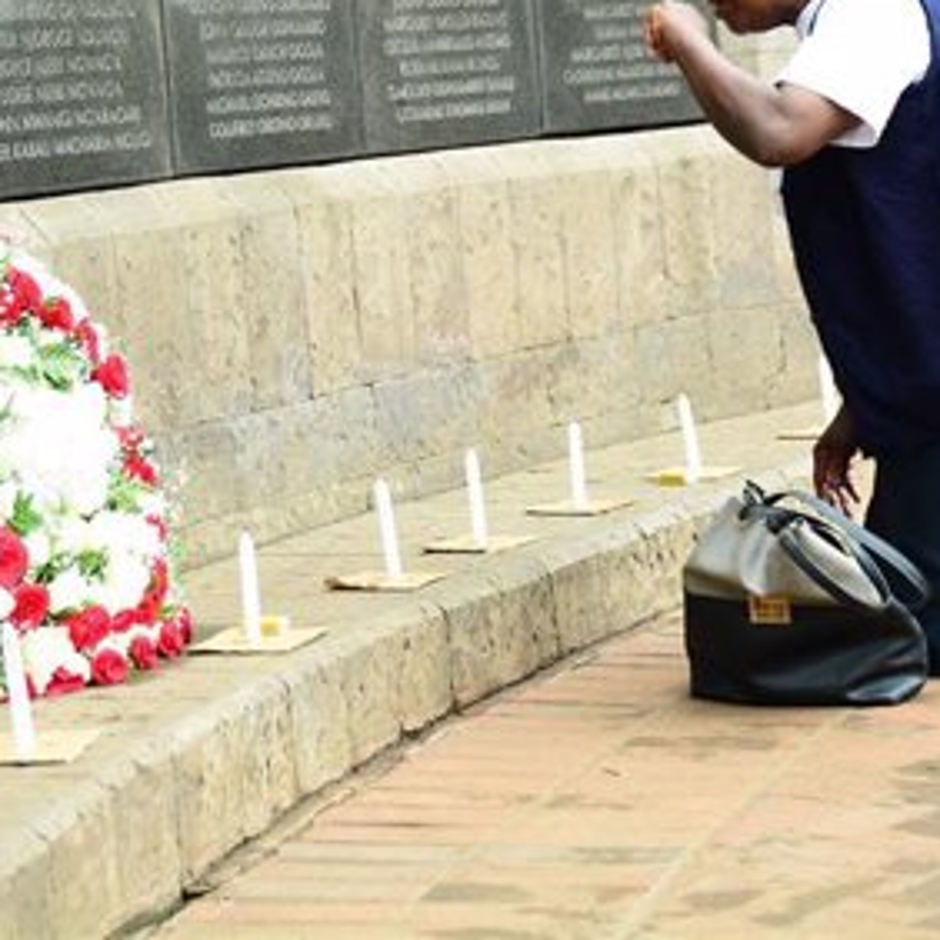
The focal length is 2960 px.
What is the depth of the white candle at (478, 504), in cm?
683.6
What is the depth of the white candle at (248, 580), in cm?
564.8
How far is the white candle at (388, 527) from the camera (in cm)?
635.2
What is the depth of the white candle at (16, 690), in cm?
471.1
